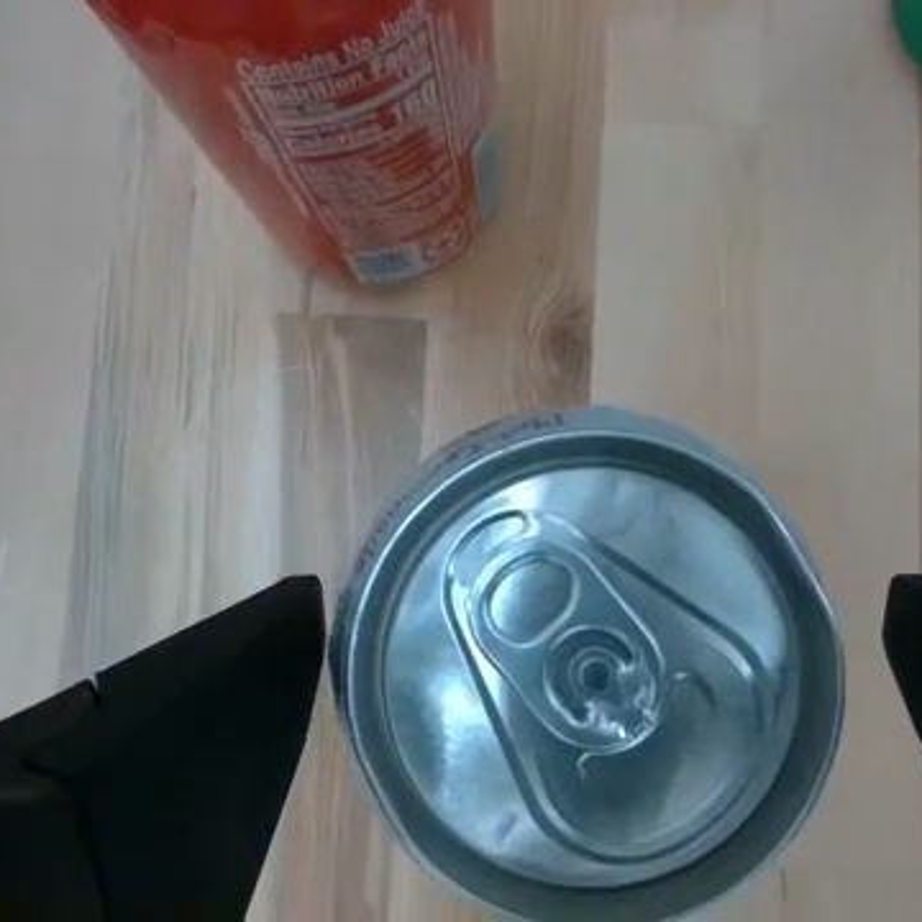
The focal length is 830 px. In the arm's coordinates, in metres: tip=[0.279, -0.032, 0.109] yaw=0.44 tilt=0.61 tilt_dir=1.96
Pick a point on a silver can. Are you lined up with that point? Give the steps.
Silver can: pixel (585, 690)
Where the gripper would land if lowered vertically: (607, 616)
Error right in the image ≈ -0.004 m
Error up in the image ≈ -0.009 m
Image right, in the arm's axes = (cos(yaw), sin(yaw)) = (cos(0.44), sin(0.44)) = (0.905, 0.426)
Image up, in the arm's axes = (-sin(yaw), cos(yaw)) = (-0.426, 0.905)
Move = error right × image right + error up × image up = -0.004 × (0.905, 0.426) + (-0.009) × (-0.426, 0.905) = (0.000, -0.010) m
New position = tip + move = (0.279, -0.032) + (0.000, -0.010) = (0.279, -0.042) m
Distance to move = √(0.000² + (-0.010)²) = 0.010 m
Lined up (within 0.02 m)? 0.010 < 0.02, so yes
